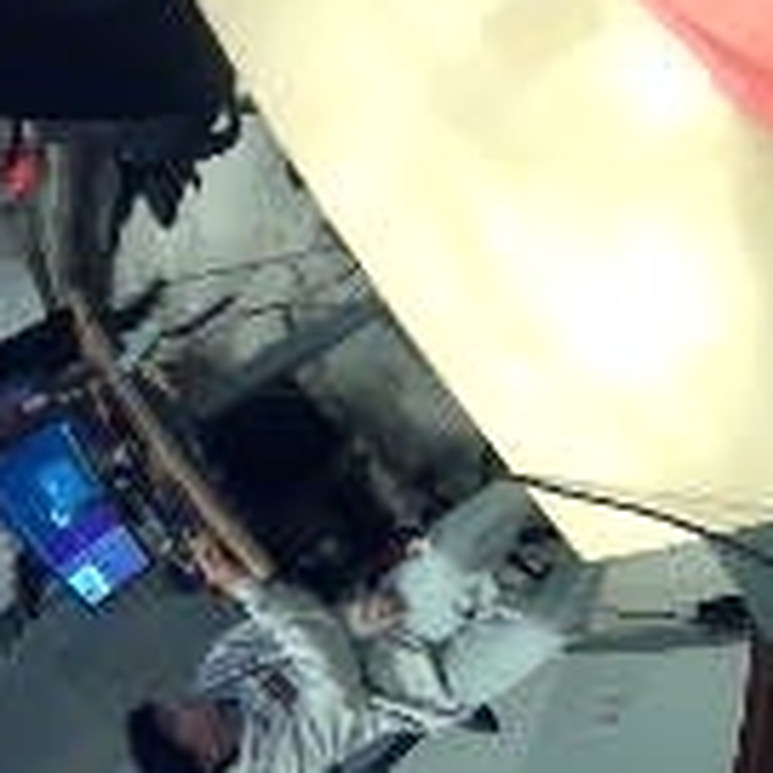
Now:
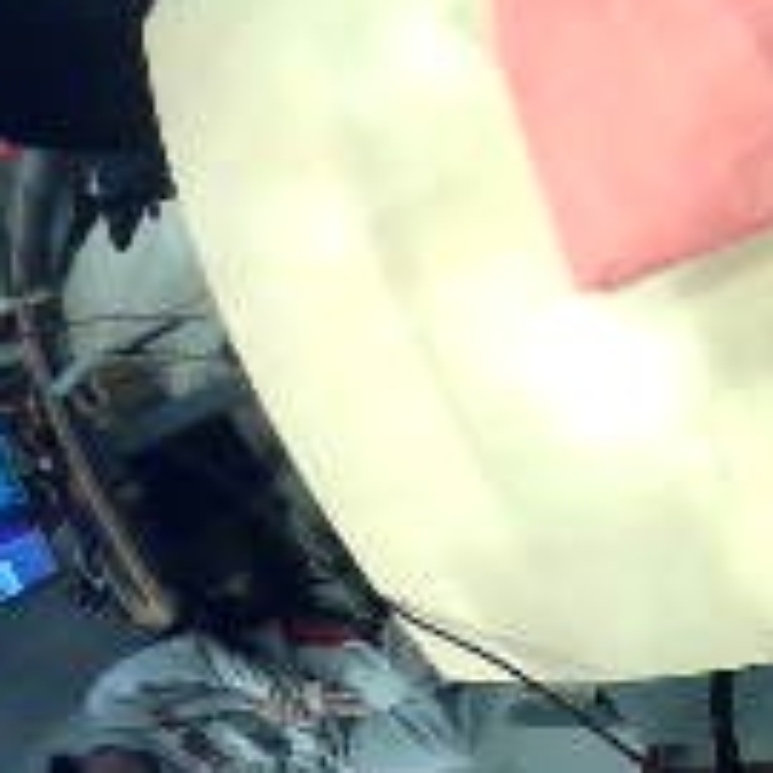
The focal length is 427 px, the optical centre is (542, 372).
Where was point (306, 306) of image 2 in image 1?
[418, 136]
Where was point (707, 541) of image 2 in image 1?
out of view
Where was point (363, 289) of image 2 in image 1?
[487, 95]
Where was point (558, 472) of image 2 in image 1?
[727, 249]
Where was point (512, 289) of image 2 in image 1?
[660, 54]
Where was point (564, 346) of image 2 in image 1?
[722, 102]
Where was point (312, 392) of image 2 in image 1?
[428, 234]
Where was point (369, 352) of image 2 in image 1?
[498, 163]
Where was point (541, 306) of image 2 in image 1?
[692, 65]
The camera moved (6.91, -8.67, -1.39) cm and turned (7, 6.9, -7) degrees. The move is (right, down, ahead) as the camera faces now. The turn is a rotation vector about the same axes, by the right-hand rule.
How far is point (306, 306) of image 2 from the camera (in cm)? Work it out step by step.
Same point in image 1: (418, 136)
Lens distortion: too large to triangulate
Depth by eye ≈ 27.1 cm
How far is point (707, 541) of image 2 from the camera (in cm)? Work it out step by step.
Same point in image 1: out of view, so can't triangulate
Depth by eye ≈ 22.9 cm
